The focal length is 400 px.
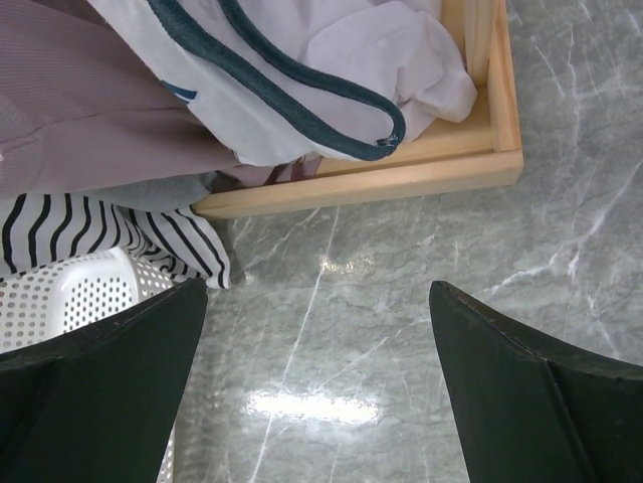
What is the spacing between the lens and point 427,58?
34.4 cm

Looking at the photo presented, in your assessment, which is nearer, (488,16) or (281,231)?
(488,16)

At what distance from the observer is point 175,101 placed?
0.275 metres

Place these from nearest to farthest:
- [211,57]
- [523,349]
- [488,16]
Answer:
1. [523,349]
2. [211,57]
3. [488,16]

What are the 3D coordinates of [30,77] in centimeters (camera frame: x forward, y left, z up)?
(18.6, 14.2, 7.7)

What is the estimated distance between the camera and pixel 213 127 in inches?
7.81

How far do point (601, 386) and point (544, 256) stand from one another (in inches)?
12.69

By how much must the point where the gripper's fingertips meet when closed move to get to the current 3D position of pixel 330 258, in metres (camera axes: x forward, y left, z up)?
(0.254, -0.007, -0.001)

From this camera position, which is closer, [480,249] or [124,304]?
[480,249]

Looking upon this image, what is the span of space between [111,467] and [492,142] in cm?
35.0

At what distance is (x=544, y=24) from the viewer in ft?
1.189

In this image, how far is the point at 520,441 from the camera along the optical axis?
78 millimetres

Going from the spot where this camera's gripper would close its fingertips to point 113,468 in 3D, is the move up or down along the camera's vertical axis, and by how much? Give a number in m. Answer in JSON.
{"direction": "down", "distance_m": 0.034}

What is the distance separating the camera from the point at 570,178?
1.120ft

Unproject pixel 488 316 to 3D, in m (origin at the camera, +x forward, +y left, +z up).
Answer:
(0.104, -0.042, -0.020)

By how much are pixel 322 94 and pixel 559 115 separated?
10.44 inches

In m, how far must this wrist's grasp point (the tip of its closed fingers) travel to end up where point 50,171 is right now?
0.147

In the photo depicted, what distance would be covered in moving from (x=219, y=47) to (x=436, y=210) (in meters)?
0.280

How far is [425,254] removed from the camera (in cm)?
37.3

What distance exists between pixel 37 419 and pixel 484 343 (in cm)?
9.3

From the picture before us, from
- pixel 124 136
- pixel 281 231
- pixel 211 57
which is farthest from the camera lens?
pixel 281 231

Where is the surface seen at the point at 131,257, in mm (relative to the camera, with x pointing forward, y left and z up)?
(382, 192, -17)

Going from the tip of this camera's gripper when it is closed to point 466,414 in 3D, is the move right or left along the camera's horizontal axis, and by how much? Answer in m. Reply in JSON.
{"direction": "right", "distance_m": 0.044}

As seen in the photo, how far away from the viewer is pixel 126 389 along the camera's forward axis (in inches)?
3.67

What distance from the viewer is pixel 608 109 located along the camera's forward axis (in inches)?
13.30

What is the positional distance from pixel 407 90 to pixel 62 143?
267mm

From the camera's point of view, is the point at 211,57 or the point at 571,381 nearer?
the point at 571,381
